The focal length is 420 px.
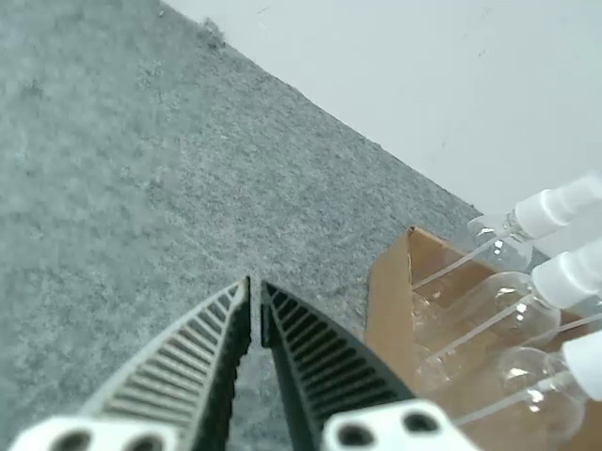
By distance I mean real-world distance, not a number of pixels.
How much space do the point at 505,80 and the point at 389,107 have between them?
134 millimetres

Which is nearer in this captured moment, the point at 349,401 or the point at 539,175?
the point at 349,401

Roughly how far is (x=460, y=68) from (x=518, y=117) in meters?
0.092

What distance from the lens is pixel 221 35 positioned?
0.560 metres

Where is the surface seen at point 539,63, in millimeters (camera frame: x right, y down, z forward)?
(258, -178, 458)

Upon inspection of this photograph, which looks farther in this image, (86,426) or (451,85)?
(451,85)

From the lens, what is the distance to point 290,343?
0.348ft

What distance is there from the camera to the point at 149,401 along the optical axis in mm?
84

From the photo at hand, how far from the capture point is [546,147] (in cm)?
51.3

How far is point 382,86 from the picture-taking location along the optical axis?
1.754ft

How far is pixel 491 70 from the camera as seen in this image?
0.481 metres

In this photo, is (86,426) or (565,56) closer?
(86,426)

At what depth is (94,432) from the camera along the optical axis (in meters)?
0.071

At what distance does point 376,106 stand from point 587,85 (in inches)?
9.09

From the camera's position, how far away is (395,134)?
1.879ft

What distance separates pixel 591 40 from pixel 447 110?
0.511 feet

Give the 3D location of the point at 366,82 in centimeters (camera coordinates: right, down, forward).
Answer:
(8.5, -18.6, 53.9)

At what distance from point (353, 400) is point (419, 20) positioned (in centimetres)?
48.5

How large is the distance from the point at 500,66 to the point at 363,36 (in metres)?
0.158

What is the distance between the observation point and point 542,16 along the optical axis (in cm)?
43.1

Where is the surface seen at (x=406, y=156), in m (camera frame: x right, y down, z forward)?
(0.148, -0.100, 0.585)
